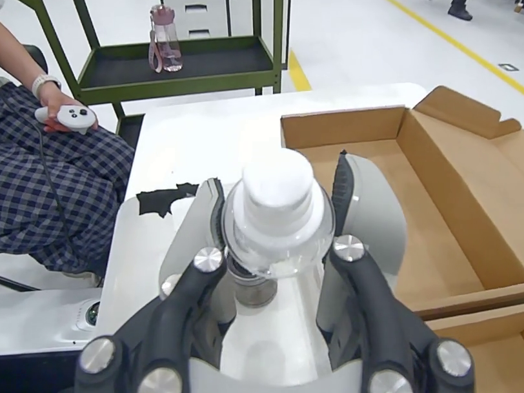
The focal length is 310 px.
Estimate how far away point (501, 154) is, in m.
0.53
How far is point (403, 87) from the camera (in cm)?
66.7
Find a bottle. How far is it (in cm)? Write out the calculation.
Pixel: (163, 54)
Endpoints: (163, 5), (166, 70)
Apparent size = √((166 - 163)² + (70 - 5)²) = 65 px
Real size ≈ 21.7 cm
Distance = focal length × real size / apparent size = 310 × 21.7 / 65 = 103.5 cm
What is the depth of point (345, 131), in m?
0.52
